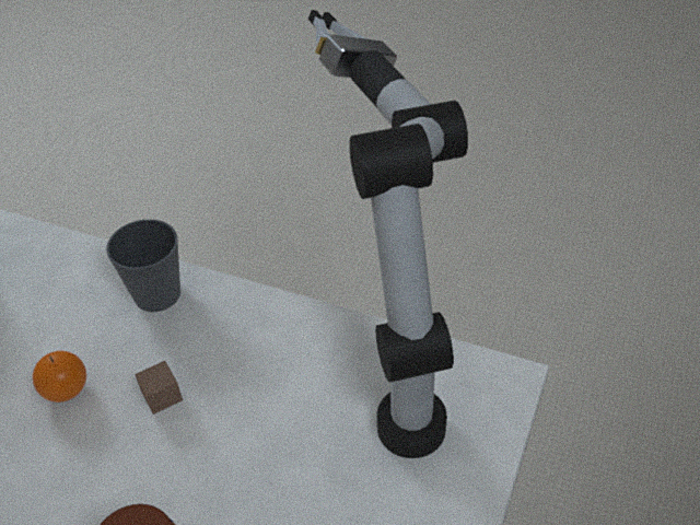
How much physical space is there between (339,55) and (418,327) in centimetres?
31.9

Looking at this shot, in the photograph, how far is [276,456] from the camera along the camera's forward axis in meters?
0.954

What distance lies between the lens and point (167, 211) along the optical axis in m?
2.221

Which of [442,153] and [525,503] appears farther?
[525,503]

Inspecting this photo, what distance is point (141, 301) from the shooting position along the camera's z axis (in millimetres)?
1090

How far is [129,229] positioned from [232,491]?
36.7 centimetres

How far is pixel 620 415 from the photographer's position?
5.723 ft

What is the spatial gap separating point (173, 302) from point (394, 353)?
15.62 inches

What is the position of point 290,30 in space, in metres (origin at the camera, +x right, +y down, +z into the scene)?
(-0.197, -0.768, 2.812)

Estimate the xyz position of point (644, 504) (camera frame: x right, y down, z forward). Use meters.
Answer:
(0.557, 0.458, 1.606)

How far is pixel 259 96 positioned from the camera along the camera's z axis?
2559mm

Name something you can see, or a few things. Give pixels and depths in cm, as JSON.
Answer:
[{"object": "cube", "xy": [159, 387], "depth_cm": 97.8}, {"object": "cup", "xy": [143, 251], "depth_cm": 111.5}]

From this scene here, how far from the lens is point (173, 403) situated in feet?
3.291

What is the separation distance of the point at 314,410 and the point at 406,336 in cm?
21.4

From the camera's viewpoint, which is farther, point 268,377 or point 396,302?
point 268,377

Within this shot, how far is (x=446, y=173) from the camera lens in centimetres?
228.6

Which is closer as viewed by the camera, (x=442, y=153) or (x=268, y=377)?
(x=442, y=153)

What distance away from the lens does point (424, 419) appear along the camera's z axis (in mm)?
922
